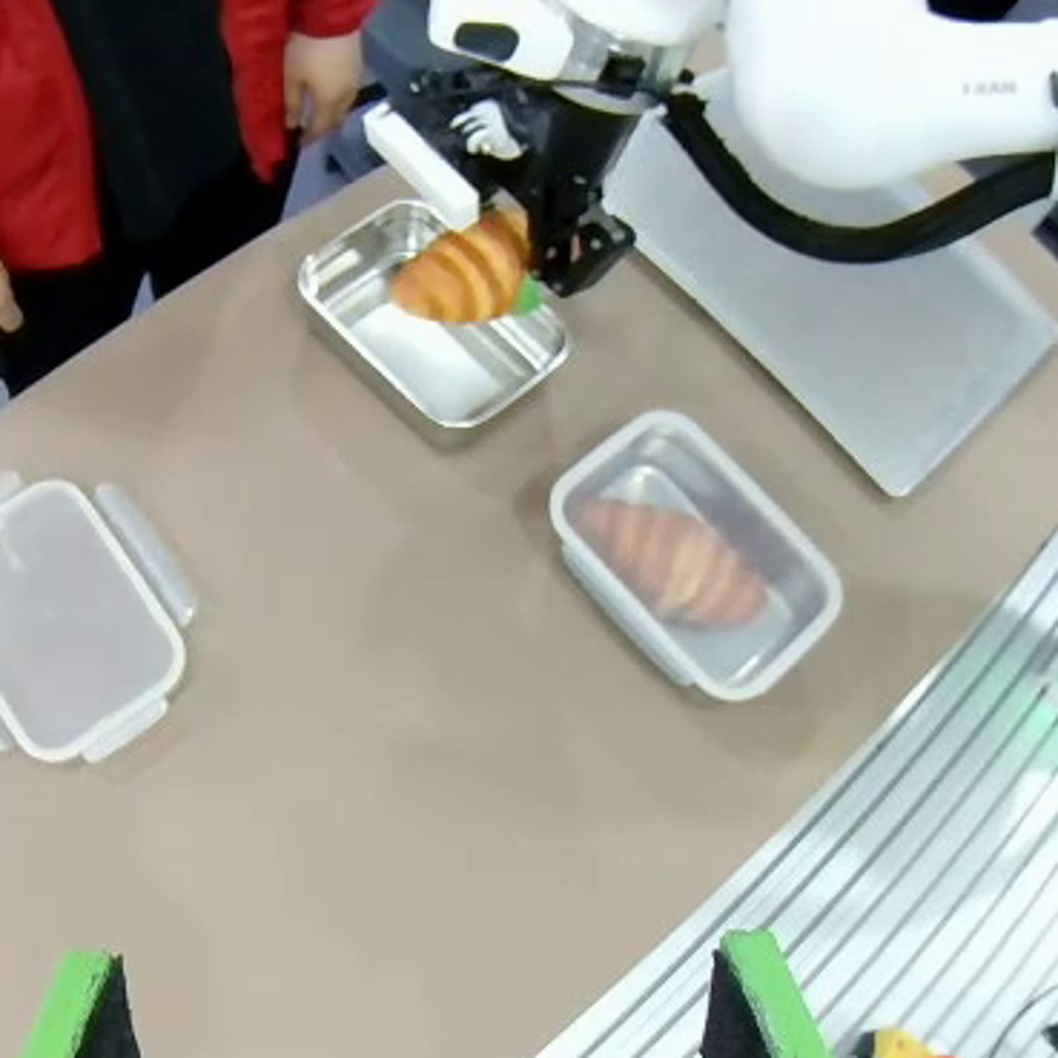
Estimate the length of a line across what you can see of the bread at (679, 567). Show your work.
True size: about 12.3 cm
Edge pixels: (611, 499), (735, 623)
Size in pixels = sqrt((735 - 611)^2 + (623 - 499)^2) = 175 px
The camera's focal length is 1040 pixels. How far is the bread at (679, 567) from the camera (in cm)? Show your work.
Depth = focal length * true size / size in pixels = 1040 * 12.3 / 175 = 73.1 cm
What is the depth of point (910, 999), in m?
0.786
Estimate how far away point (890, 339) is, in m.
0.792
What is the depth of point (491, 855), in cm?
66.1
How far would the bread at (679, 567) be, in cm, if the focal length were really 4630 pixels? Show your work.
Depth = focal length * true size / size in pixels = 4630 * 12.3 / 175 = 325.4 cm
